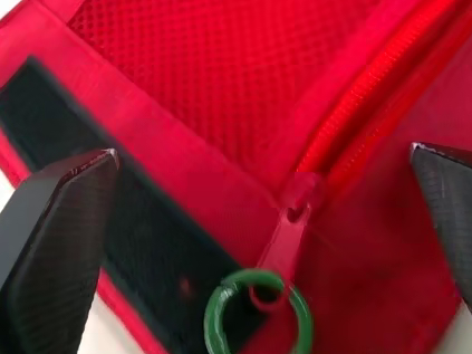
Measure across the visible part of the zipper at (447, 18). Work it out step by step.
Actual size ≈ 1.2 cm
Endpoints: (427, 2), (468, 35)
Apparent size = √((468 - 427)² + (35 - 2)²) = 53 px
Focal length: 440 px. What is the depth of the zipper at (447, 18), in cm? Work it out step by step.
Depth = focal length · actual size / apparent size = 440 · 1.2 / 53 = 10.0 cm
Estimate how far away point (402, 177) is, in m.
0.095
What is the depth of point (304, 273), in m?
0.091
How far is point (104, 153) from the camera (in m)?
0.094
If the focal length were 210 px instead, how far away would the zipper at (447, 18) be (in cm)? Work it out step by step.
Depth = focal length · actual size / apparent size = 210 · 1.2 / 53 = 4.8 cm
